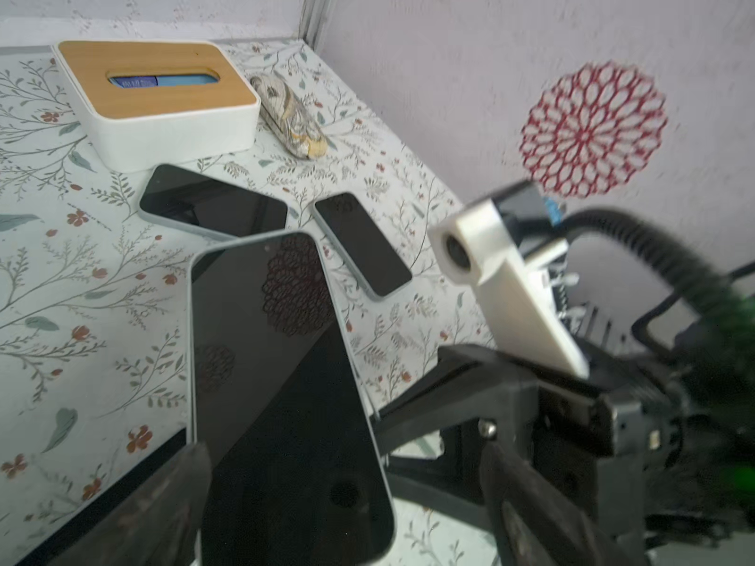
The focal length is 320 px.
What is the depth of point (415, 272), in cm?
43.1
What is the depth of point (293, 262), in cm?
17.5
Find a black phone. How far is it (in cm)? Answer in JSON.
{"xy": [298, 505], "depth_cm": 12.2}
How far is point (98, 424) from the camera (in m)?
0.227
